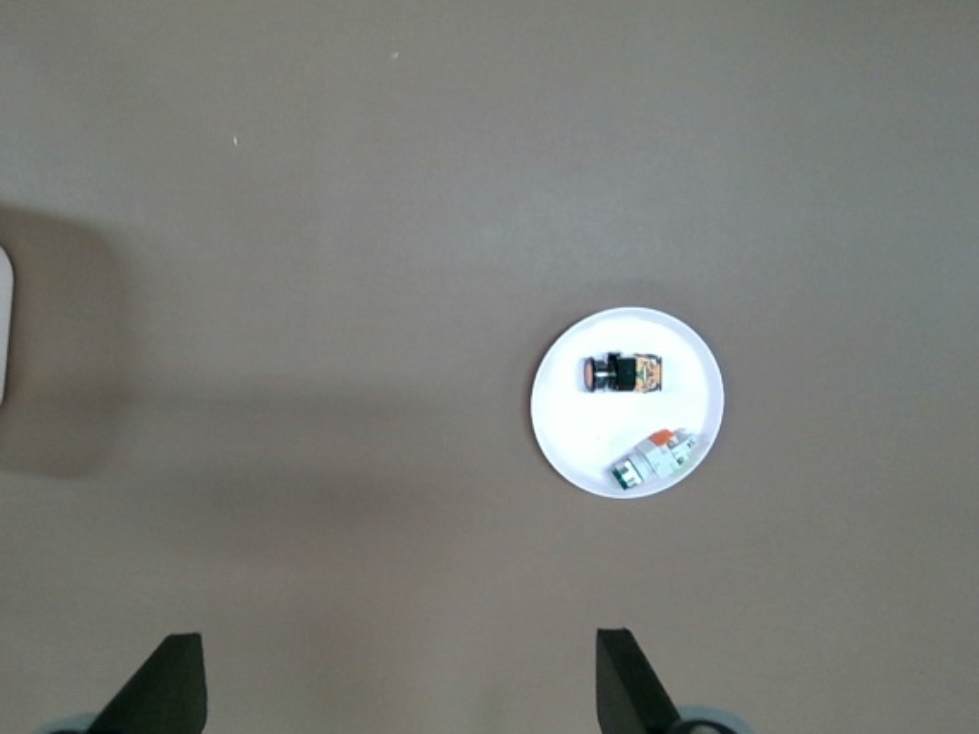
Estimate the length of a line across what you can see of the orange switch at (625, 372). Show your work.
True size ≈ 7.0 cm
Opposite edges: (584, 371), (659, 374)
Apparent size = √((659 - 584)² + (374 - 371)²) = 75 px
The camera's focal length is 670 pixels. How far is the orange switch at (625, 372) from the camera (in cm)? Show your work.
Distance = focal length · true size / apparent size = 670 · 7.0 / 75 = 62.5 cm
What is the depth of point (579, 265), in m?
0.633
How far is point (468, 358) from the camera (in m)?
0.648
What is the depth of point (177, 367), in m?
0.652
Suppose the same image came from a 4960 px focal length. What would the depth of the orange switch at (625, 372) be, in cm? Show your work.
Distance = focal length · true size / apparent size = 4960 · 7.0 / 75 = 462.9 cm
